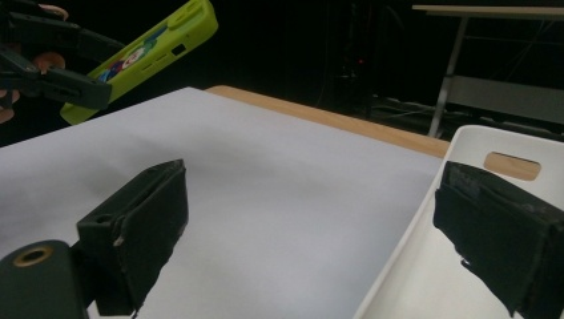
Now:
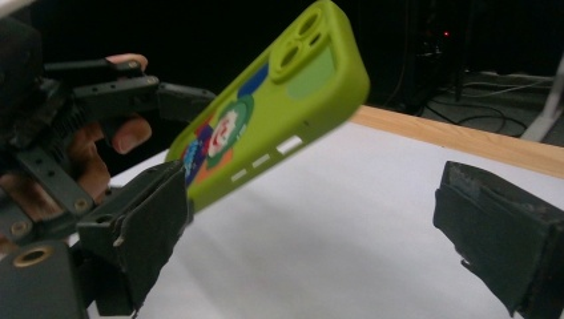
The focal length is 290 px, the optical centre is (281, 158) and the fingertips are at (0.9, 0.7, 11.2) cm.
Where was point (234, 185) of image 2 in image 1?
[144, 74]
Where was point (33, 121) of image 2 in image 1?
out of view
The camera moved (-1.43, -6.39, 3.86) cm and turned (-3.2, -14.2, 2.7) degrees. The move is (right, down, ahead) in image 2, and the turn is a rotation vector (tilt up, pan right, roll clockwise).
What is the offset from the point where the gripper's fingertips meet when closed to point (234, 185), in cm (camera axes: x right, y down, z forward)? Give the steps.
Same point in image 1: (144, 74)
Lens distortion: small
Without the rotation = (144, 74) rotated by (3.2, 14.2, -2.7) degrees = (219, 68)
Shift in y = 68 − 185 = -117 px
Pixels from centre = 68 − 158 = -90 px
Depth = (focal length × move down − pixels from centre × move ahead) ÷ shift = (290 × (-6.39) − (-90) × 3.86) ÷ (-117) = (-1853.1 − (-347.4)) ÷ (-117) = -1505.7 ÷ (-117) = 12.9 cm
Right of the camera = (x − centre x) × depth ÷ focal length = (234 − 281) × 12.9 ÷ 290 = -2.1 cm
Down from the camera = (y − centre y) × depth ÷ focal length = (185 − 158) × 12.9 ÷ 290 = 1.2 cm
From the fingertips = (right, down, depth) − fingertips = (-2.1, 1.2, 12.9) − (0.9, 0.7, 11.2) = (-3.0, 0.5, 1.7) cm
Would closing now pinch that exact spot? maybe
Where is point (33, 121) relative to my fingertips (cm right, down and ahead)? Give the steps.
Same point in image 1: out of view, so can't triangulate
Estimated depth ≈ 14.7 cm
Right of the camera = (x − centre x) × depth ÷ focal length = (33 − 281) × 14.7 ÷ 290 = -12.6 cm
Down from the camera = (y − centre y) × depth ÷ focal length = (121 − 158) × 14.7 ÷ 290 = -1.9 cm
From the fingertips = (right, down, depth) − fingertips = (-12.6, -1.9, 14.7) − (0.9, 0.7, 11.2) = (-13.5, -2.6, 3.5) cm
Would closing now pinch that exact spot? no
